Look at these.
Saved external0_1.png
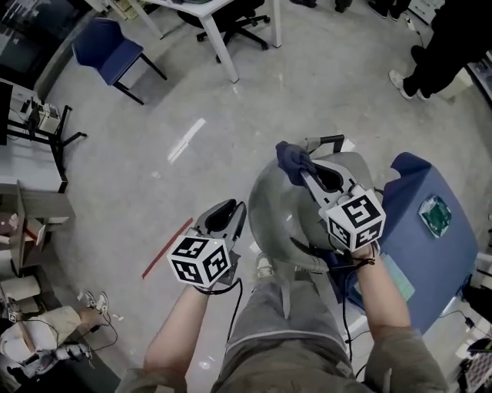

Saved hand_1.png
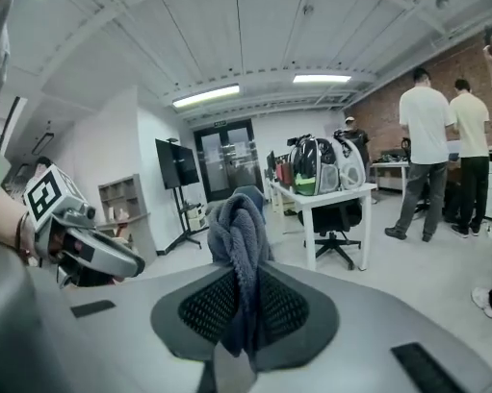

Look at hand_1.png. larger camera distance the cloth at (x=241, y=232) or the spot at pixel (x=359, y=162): The spot at pixel (x=359, y=162).
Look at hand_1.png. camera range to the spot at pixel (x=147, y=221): 1.95 m.
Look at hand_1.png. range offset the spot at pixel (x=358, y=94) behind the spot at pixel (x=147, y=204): 0.86 m.
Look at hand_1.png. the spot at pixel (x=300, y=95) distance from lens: 3.10 m.
